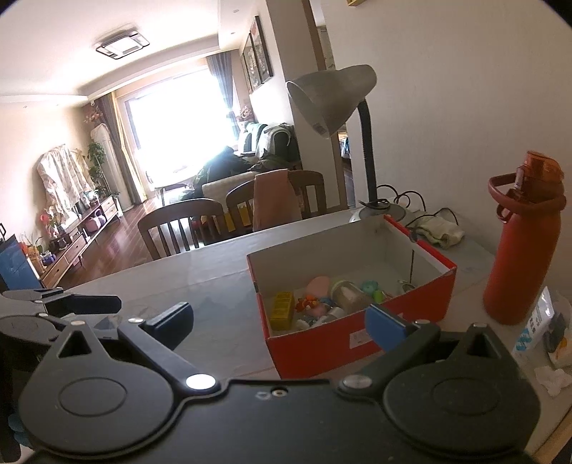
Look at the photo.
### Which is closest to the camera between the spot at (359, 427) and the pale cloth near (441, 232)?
For the spot at (359, 427) versus the pale cloth near (441, 232), closer to the camera is the spot at (359, 427).

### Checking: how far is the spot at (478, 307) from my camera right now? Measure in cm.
From the lens, the spot at (478, 307) is about 36.2cm away.

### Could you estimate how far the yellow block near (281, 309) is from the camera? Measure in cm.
Relative to the camera, the yellow block near (281, 309) sits at a depth of 43.8cm.

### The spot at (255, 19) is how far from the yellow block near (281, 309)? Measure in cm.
From the yellow block near (281, 309) to the spot at (255, 19) it is 264.9cm.

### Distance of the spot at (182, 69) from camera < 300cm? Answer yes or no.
no

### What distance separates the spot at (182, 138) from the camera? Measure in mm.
The estimated depth of the spot at (182, 138) from the camera is 4383mm.

